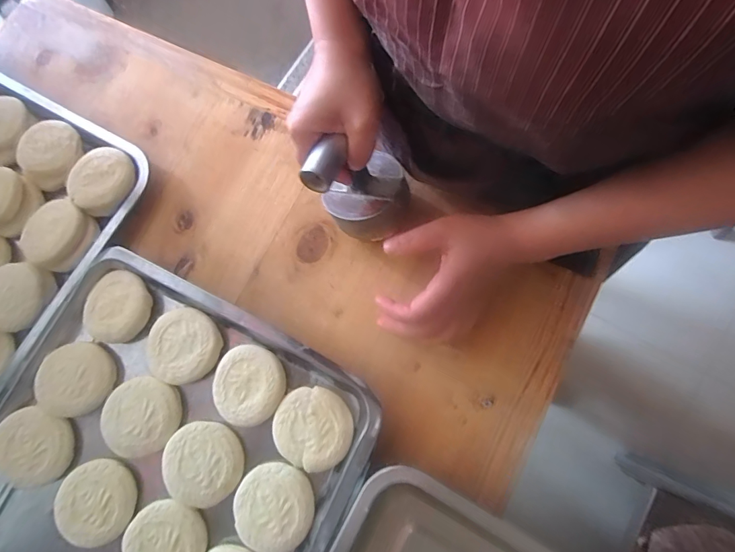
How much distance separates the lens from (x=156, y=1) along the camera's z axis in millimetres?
1747

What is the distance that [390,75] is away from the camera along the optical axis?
0.374m

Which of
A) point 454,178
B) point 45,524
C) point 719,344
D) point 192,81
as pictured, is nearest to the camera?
point 454,178

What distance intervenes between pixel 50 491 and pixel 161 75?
0.468m

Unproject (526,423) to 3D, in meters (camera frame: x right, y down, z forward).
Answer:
(0.147, 0.136, 0.398)

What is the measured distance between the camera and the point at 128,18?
5.563 feet

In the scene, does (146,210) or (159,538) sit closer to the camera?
(159,538)

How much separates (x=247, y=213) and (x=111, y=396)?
0.220 m

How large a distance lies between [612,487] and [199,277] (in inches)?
41.74

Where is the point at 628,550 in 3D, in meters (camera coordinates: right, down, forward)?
(0.546, 0.574, 0.905)

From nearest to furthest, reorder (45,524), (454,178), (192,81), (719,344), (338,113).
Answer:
1. (338,113)
2. (454,178)
3. (45,524)
4. (192,81)
5. (719,344)

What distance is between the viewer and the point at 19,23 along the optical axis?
0.581 m

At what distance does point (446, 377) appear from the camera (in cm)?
41.5

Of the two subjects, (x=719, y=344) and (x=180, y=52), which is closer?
(x=180, y=52)

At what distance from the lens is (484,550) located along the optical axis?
1.252ft

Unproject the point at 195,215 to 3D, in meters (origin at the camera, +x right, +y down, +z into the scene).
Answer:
(-0.190, -0.067, 0.476)

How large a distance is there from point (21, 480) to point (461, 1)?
0.519 meters

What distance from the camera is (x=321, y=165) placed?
0.338m

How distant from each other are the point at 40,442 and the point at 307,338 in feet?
0.863

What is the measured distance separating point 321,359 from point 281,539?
15.2 cm

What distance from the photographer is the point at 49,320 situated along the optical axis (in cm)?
43.4

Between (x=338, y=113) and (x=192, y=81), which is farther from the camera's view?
(x=192, y=81)

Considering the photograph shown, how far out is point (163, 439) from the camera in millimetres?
399
